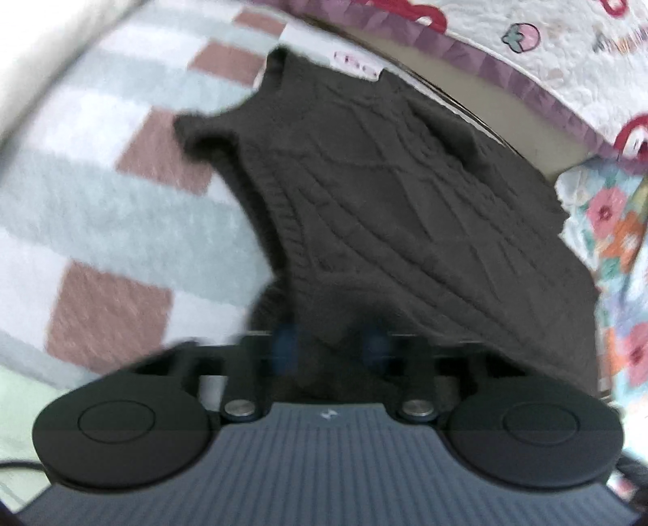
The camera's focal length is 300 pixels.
please estimate depth for the point at 164,27

23.5 centimeters

Camera-to-point at 217,281 range?

16.7 centimeters

How far does the camera sit from the point at 487,183?

34.9 centimeters

Is the point at 158,104 or is the point at 191,419 the farther one from the camera?

The point at 158,104

Tell me how far into the scene the point at 158,217 sits, measured from the camera.

16.4 centimeters

What is the direct line distance between the point at 487,183 and the point at 164,27?

43.5 centimeters

What's the camera's distance to the point at 445,87?

45.1 centimeters

